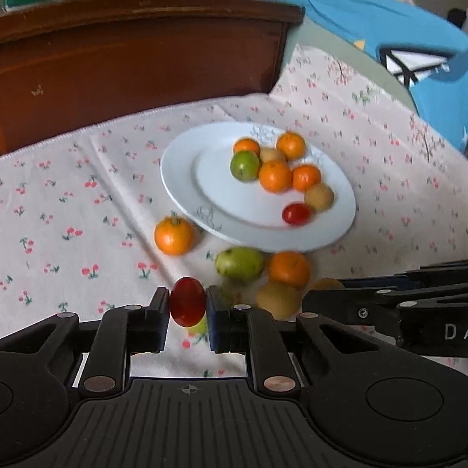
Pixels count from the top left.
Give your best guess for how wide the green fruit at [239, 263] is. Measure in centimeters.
3.5 centimeters
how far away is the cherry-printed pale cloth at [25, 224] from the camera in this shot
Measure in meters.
I'd say 0.252 meters.
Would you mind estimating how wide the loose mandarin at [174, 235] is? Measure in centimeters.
3.2 centimeters, roughly.
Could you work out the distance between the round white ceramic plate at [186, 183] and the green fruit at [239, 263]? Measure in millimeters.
About 105 millimeters, straight-line.
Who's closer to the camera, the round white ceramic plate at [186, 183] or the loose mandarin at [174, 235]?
Going with the loose mandarin.
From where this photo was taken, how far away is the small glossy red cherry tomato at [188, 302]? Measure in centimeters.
About 14.0 centimeters from the camera.
